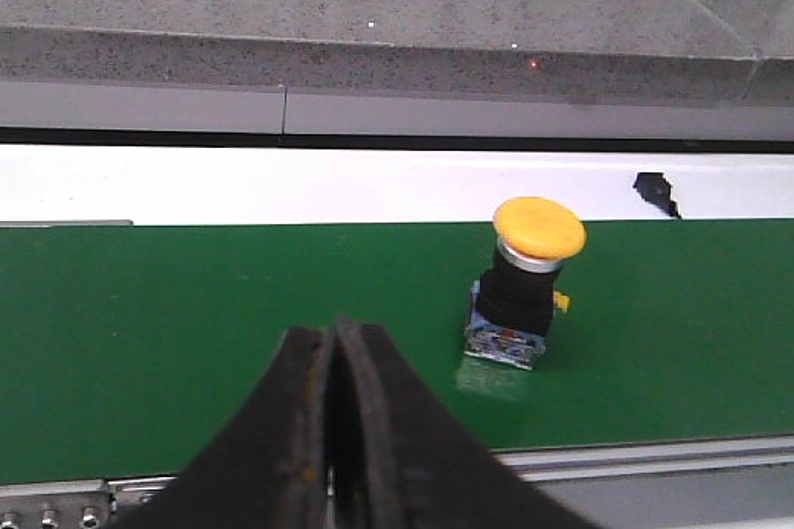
Estimate the distance between the camera and the yellow button. In mm, please. Leave out the unit.
Answer:
319
Looking at the yellow button, how wide is it in mm? Leave out the unit.
Answer:
39
how far is it the yellow button @ (x=538, y=227) to the green conveyor belt @ (x=102, y=346)
In mm, please. Leave out the unit.
Answer:
198
From the camera, how far is the green conveyor belt in mm? Leave out the unit.
Answer:
336
